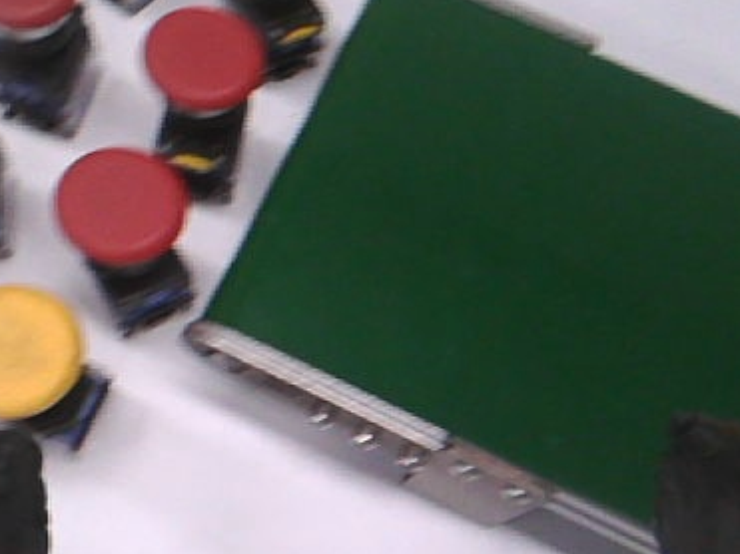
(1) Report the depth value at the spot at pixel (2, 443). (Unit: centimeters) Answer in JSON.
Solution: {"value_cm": 10}
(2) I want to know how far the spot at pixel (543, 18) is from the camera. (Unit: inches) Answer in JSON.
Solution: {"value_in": 13}
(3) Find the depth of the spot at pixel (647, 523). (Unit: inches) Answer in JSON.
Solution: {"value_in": 11}
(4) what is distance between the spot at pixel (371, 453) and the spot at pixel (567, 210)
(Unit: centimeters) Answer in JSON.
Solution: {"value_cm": 11}
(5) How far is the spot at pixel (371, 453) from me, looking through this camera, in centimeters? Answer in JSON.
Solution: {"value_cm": 35}
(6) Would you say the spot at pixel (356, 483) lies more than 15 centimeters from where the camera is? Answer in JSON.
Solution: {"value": true}
